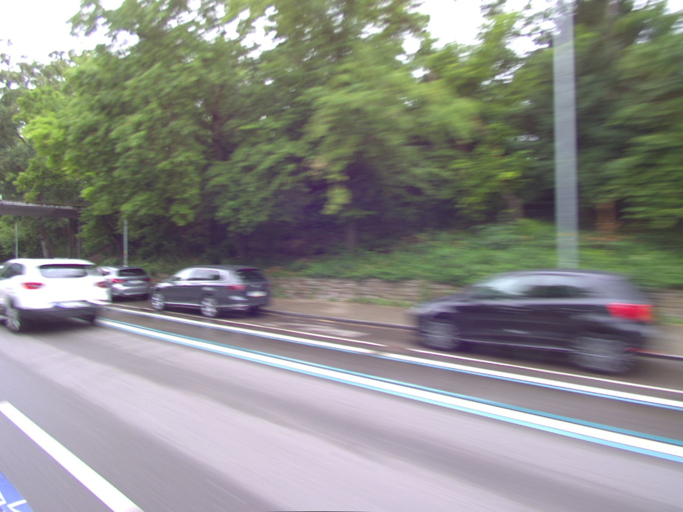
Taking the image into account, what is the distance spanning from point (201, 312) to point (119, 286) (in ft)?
10.8

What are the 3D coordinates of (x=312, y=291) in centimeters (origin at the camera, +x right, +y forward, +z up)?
(-114, 1630, -133)

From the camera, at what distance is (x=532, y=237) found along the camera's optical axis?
1403cm

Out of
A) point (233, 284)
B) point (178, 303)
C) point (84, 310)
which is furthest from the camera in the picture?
point (178, 303)

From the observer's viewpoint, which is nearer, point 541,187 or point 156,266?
point 541,187

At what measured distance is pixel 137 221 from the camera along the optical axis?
16035mm

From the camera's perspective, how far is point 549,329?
6.63 m

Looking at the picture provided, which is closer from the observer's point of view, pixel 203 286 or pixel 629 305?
pixel 629 305

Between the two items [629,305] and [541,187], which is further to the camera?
[541,187]

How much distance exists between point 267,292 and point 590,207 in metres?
9.95

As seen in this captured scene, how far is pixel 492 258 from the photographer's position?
13.2 m

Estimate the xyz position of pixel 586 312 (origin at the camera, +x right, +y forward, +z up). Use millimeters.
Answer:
(3487, 6263, -779)

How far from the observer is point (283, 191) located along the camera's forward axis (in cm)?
1835

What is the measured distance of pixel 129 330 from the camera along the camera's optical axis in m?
10.2

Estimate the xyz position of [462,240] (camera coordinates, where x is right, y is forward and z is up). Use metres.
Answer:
(4.49, 16.12, 0.55)

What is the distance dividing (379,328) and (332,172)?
4.85 metres

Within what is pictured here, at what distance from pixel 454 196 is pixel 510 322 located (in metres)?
9.99

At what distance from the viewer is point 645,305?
612 centimetres

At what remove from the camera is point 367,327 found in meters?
10.8

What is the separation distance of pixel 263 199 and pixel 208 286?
4.93 metres

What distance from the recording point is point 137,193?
15798mm

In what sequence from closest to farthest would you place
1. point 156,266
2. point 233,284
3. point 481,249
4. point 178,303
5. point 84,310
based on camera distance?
point 84,310, point 233,284, point 178,303, point 481,249, point 156,266

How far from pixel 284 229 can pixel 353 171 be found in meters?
8.00
